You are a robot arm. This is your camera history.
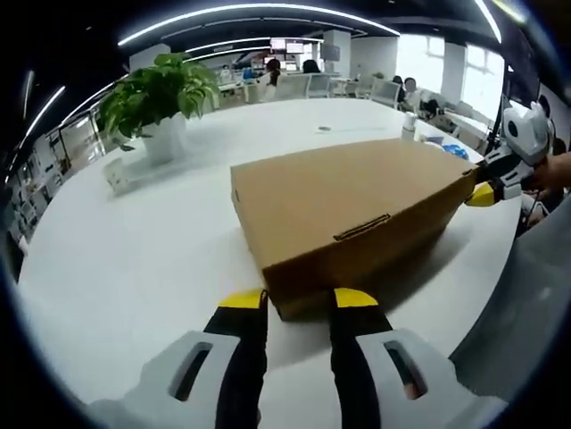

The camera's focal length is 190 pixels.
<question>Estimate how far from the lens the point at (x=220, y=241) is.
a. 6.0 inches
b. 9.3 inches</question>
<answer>b</answer>
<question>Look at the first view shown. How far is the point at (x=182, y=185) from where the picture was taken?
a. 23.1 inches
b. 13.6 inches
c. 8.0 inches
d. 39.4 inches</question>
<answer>b</answer>
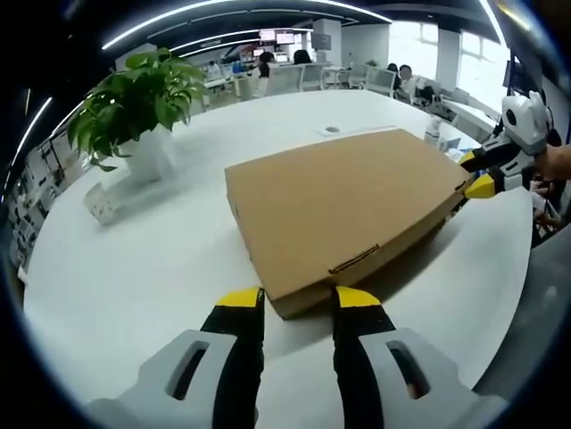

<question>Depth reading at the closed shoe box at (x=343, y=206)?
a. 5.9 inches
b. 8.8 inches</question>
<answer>a</answer>
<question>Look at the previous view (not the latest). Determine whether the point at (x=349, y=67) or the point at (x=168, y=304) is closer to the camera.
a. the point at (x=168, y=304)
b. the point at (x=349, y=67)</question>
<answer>a</answer>
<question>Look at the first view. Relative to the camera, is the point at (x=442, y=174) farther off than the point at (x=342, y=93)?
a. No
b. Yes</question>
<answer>a</answer>
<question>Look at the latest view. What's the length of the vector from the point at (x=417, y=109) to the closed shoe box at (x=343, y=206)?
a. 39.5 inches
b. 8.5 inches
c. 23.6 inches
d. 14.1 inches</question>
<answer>a</answer>
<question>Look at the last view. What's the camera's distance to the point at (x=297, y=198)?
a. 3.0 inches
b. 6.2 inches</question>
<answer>b</answer>
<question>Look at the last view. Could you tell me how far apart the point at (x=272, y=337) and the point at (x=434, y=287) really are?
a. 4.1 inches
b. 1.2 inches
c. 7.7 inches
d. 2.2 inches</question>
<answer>c</answer>
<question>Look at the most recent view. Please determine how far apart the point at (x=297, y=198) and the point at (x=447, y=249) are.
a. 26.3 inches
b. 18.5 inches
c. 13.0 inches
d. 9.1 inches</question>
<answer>d</answer>
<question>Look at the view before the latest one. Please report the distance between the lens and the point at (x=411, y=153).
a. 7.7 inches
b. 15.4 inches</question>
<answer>a</answer>
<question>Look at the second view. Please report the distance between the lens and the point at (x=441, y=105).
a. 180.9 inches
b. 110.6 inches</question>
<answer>b</answer>
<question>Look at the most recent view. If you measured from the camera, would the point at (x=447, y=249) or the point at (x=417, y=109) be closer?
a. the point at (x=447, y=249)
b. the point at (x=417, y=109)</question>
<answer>a</answer>
